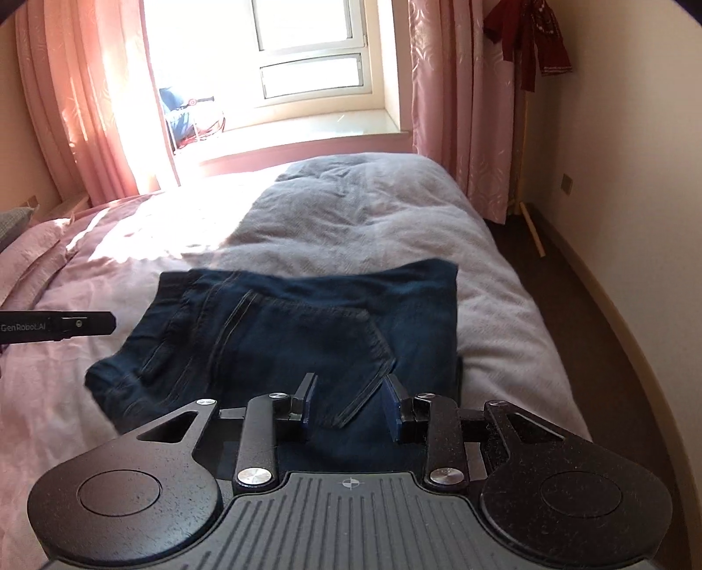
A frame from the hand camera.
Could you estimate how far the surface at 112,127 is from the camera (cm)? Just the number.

118.6

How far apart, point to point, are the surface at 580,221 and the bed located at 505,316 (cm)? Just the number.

130.2

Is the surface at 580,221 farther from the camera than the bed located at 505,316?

Yep

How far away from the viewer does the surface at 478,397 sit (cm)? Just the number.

32.6

